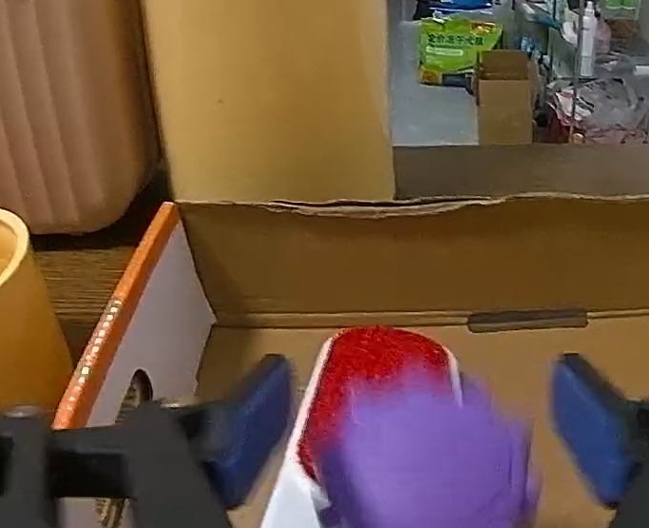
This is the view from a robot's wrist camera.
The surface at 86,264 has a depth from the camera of 41 cm.
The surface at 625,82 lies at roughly 187 cm from the camera.
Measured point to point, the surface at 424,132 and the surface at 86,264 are 206 cm apart.
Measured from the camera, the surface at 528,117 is 197 cm away.
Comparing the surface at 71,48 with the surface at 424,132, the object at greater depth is the surface at 424,132.
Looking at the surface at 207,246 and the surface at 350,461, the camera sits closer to the surface at 350,461.
